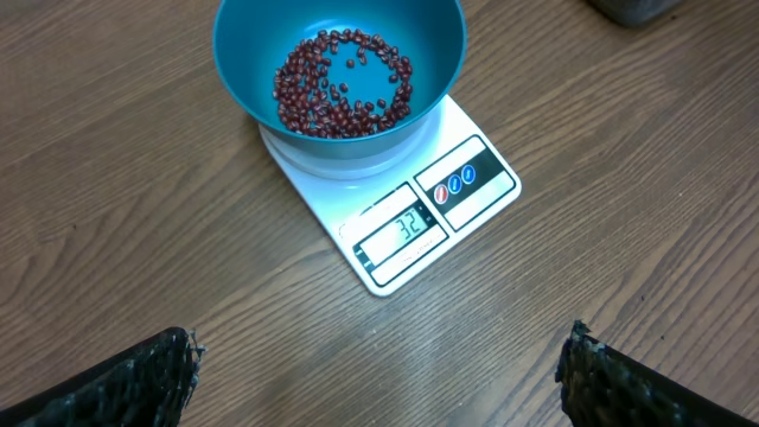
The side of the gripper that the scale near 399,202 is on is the right.
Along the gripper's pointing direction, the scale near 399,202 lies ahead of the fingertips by 20.4 centimetres.
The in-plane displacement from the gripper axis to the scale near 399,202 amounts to 1.4 centimetres to the right and 5.2 centimetres down.
